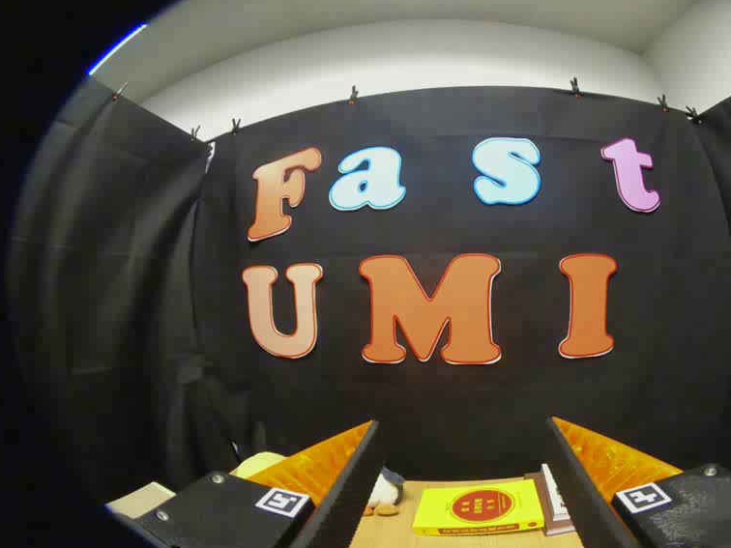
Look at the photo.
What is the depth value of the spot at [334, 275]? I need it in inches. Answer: Approximately 35.9 inches.
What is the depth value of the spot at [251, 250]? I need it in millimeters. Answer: Approximately 1066 millimeters.
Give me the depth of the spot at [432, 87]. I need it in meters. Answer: Approximately 0.997 meters.
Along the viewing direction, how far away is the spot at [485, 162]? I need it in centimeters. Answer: Approximately 80.2 centimeters.
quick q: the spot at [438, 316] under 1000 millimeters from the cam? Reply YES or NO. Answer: YES.
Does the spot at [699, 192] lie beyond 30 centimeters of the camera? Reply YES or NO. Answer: YES.
